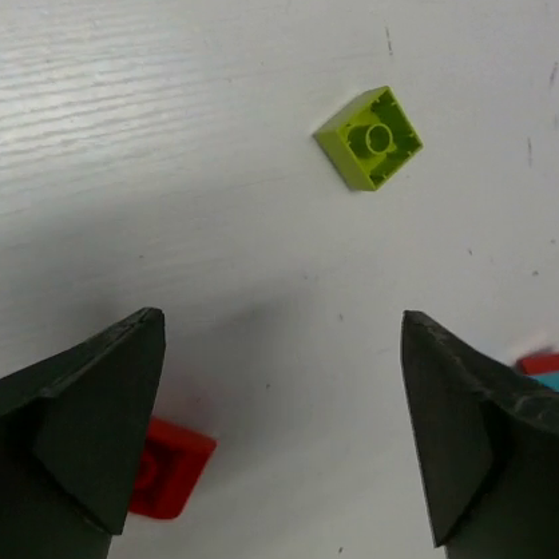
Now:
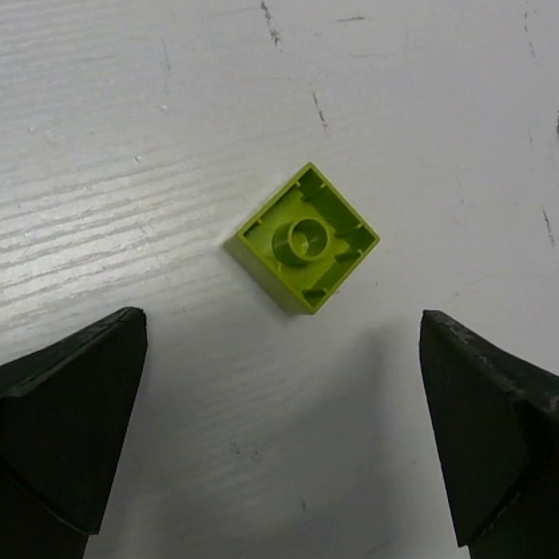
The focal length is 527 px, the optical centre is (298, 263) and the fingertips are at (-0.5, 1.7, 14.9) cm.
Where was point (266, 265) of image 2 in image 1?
[350, 154]
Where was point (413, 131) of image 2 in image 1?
[452, 66]
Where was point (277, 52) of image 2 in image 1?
out of view
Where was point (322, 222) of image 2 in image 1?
[388, 129]
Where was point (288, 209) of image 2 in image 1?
[364, 116]
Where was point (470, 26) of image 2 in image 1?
out of view
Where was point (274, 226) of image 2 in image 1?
[352, 126]
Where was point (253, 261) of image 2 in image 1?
[337, 149]
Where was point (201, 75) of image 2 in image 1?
[311, 3]
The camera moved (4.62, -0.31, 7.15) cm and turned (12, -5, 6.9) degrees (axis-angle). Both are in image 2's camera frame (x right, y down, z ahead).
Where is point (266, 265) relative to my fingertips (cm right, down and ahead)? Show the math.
In image 1: (350, 154)
Lens distortion: small
Corrected for the turn = (350, 154) rotated by (-12, 5, -6.9) degrees = (389, 257)
Parallax in x = 389 − 266 = 123 px
Pixels from centre = 389 − 298 = 91 px
Depth = (focal length × move right − pixels from centre × move ahead) ÷ parallax = (527 × 4.62 − 91 × 7.15) ÷ 123 = (2434.74 − 650.65) ÷ 123 = 1784.09 ÷ 123 = 14.5 cm
Right of the camera = (x − centre x) × depth ÷ focal length = (266 − 298) × 14.5 ÷ 527 = -0.9 cm
Down from the camera = (y − centre y) × depth ÷ focal length = (265 − 263) × 14.5 ÷ 527 = 0.1 cm
From the fingertips = (right, down, depth) − fingertips = (-0.9, 0.1, 14.5) − (-0.5, 1.7, 14.9) = (-0.4, -1.6, -0.4) cm
Between the fingers? maybe
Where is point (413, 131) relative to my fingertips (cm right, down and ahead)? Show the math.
In image 1: (452, 66)
Lens distortion: small
Corrected for the turn = (452, 66) rotated by (-12, 5, -6.9) degrees = (475, 162)
Parallax in x = 475 − 413 = 62 px
Pixels from centre = 475 − 298 = 177 px
Depth = (focal length × move right − pixels from centre × move ahead) ÷ parallax = (527 × 4.62 − 177 × 7.15) ÷ 62 = (2434.74 − 1265.55) ÷ 62 = 1169.19 ÷ 62 = 18.9 cm
Right of the camera = (x − centre x) × depth ÷ focal length = (413 − 298) × 18.9 ÷ 527 = 4.1 cm
Down from the camera = (y − centre y) × depth ÷ focal length = (131 − 263) × 18.9 ÷ 527 = -4.7 cm
From the fingertips = (right, down, depth) − fingertips = (4.1, -4.7, 18.9) − (-0.5, 1.7, 14.9) = (4.6, -6.4, 4.0) cm
Between the fingers? no
